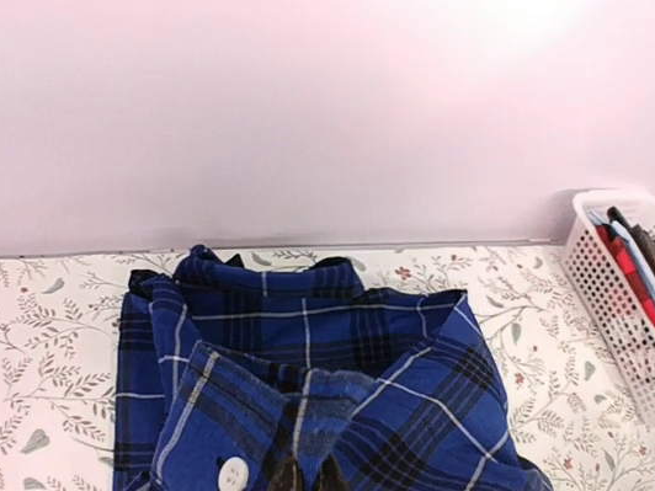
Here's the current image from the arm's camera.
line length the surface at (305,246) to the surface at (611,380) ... 430 mm
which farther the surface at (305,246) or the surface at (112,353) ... the surface at (305,246)
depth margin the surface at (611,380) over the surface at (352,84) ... 97 mm
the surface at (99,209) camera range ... 385 mm
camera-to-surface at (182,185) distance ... 389 mm
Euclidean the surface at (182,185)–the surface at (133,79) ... 123 mm
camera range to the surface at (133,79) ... 291 mm
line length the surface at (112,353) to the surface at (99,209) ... 147 mm
